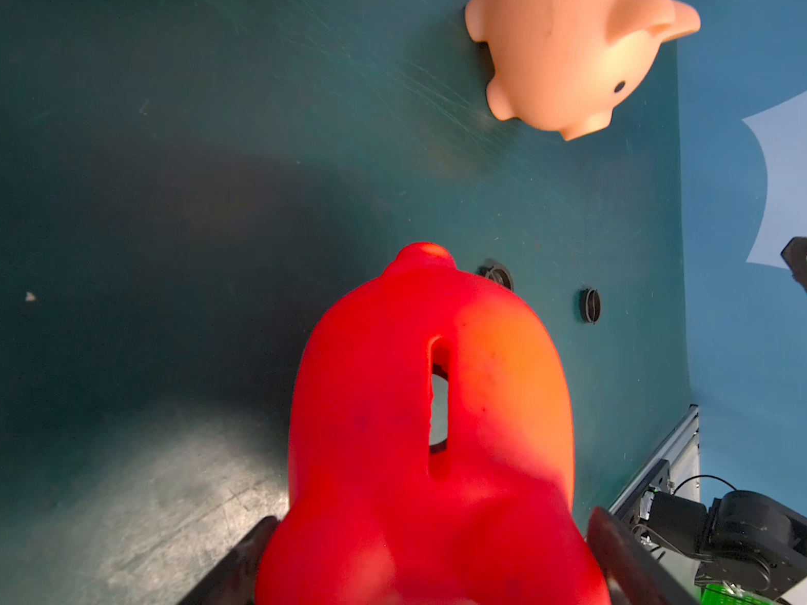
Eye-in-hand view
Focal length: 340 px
Does the red piggy bank at x=413, y=522 sit sideways between the pink pig at x=574, y=44 and the image's left edge?

yes

Should the operator aim the camera further left or right to frame the pink pig at x=574, y=44 in the middle?

right

Stretching a string straight from the camera to each, which of the red piggy bank at x=413, y=522 or the pink pig at x=574, y=44 needs less string?

the red piggy bank

If someone denied that the pink pig at x=574, y=44 is nearer the camera than the red piggy bank at x=413, y=522, would they be right or wrong?

right

